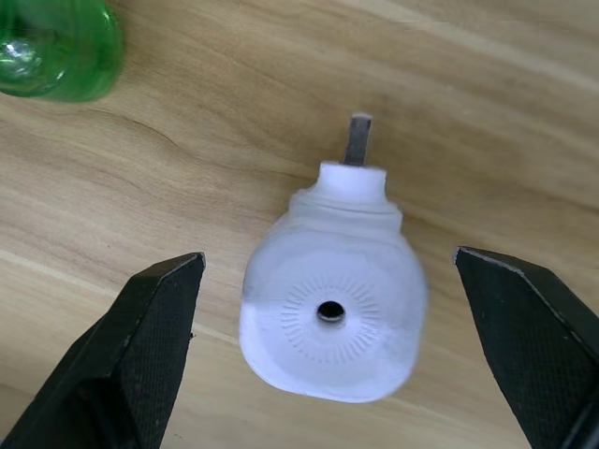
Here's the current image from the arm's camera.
1. Which sits in front relative to the camera, the spot at pixel (366, 181) or the spot at pixel (446, 195)? Format: JSON
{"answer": "spot at pixel (366, 181)"}
2. Which of the spot at pixel (284, 333) and the spot at pixel (151, 150) is at the front, depth-wise? Format: JSON
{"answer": "spot at pixel (284, 333)"}
3. Which is closer to where the photo was taken from, the spot at pixel (96, 176) or the spot at pixel (176, 267)? Format: JSON
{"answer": "spot at pixel (176, 267)"}
4. Give the 3D distance separating the heater at (328, 308) and the spot at pixel (176, 267). Give it in metres. Format: JSON
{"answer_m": 0.041}
5. please estimate depth for the heater at (328, 308)
Give it in metres. Format: JSON
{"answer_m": 0.100}
